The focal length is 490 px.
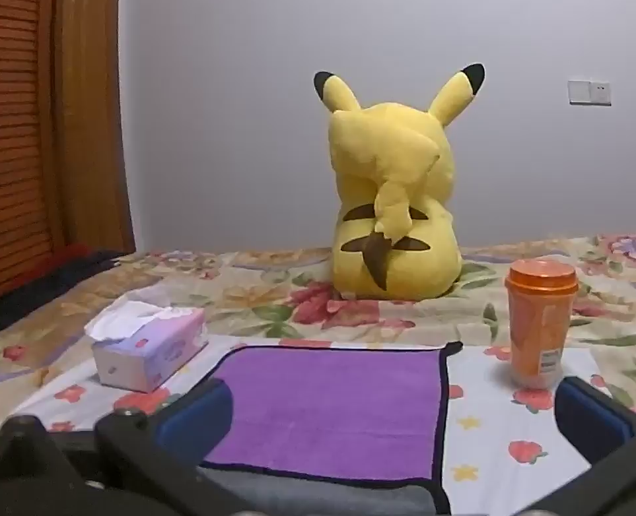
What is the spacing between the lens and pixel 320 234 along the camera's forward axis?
1973 mm

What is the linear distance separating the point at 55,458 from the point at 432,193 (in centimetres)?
86.7

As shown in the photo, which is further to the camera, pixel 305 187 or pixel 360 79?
pixel 305 187

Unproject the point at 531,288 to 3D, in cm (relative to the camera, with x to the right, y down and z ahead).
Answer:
(21.6, 3.1, 46.4)

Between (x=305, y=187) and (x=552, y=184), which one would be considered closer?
(x=552, y=184)

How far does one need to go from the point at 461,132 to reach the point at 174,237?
4.309ft

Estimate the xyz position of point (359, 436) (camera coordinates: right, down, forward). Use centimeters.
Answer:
(3.6, 16.9, 44.3)

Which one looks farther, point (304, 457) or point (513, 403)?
point (513, 403)

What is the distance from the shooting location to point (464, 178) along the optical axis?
176.5cm

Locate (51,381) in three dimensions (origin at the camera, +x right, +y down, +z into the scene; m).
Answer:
(-0.401, 0.175, 0.630)

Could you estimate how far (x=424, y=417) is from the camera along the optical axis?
46.5cm

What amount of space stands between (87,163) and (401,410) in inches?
72.24

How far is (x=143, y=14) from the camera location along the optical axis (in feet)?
6.34

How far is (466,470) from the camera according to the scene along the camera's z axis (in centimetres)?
37.9

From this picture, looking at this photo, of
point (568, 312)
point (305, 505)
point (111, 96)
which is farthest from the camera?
point (111, 96)

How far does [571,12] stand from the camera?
148.5 cm

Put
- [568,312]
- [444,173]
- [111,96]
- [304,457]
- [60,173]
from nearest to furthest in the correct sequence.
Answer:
1. [304,457]
2. [568,312]
3. [444,173]
4. [60,173]
5. [111,96]

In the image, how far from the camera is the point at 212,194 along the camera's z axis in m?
2.06

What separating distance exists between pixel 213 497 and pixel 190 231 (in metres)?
2.14

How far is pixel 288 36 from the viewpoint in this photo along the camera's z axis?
180.1 centimetres

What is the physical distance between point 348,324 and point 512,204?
4.038 feet

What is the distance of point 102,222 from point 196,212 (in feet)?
1.39

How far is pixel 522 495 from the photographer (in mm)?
332
